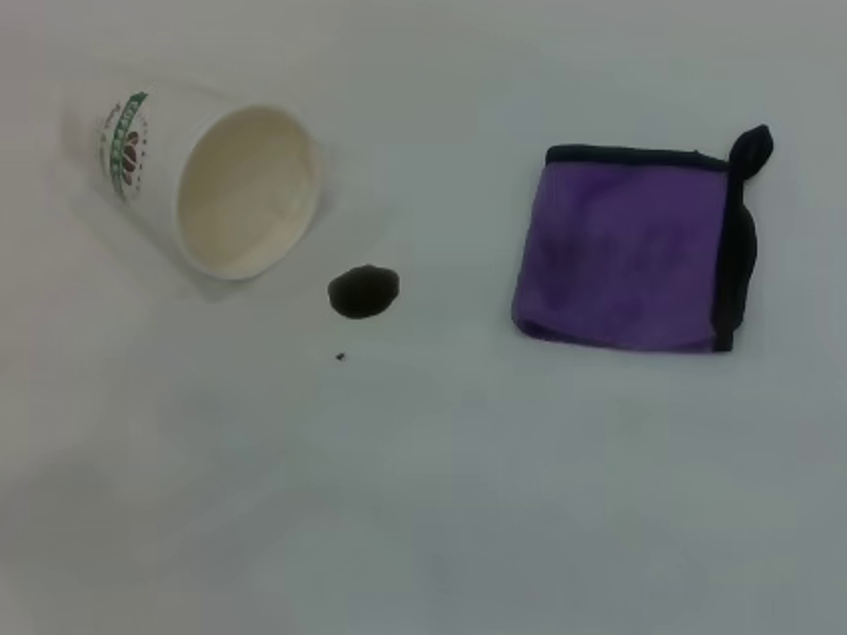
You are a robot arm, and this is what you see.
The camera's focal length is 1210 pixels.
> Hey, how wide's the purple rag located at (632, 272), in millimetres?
113 mm
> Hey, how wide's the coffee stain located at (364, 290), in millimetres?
35 mm
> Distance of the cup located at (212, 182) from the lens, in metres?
0.601 m
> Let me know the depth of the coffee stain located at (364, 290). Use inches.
24.0 in
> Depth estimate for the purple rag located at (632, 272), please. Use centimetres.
59.3 cm
